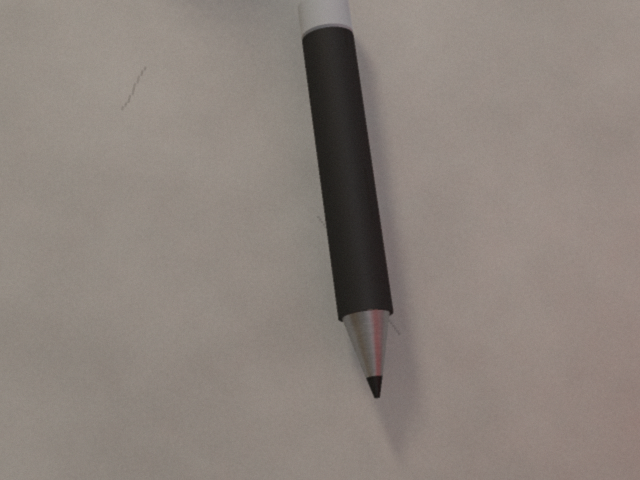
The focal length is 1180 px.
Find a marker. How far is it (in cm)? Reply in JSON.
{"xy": [347, 181], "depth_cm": 32.4}
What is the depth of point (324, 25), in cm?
33.7
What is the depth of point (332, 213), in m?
0.324
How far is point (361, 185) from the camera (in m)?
0.324
